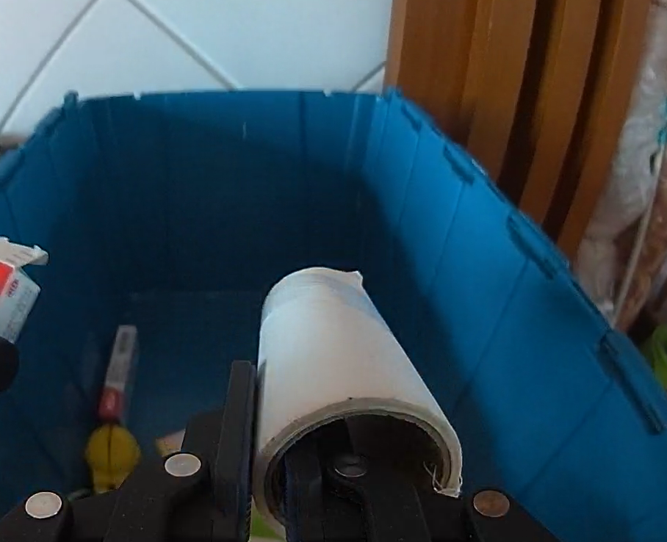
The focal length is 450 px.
How far away from the viewer does point (x=119, y=47) sit? Use cm.
59.4
Work out how far point (x=416, y=95) is from the camera's viewpoint. Use cm.
65.4
If I'm looking through this camera, how far away is point (x=488, y=264)? Use cm.
32.1
Say which is nearer to the lens: point (x=26, y=399) or point (x=337, y=245).
point (x=26, y=399)
Depth of point (x=159, y=189) from the viewer? Use cm.
53.9
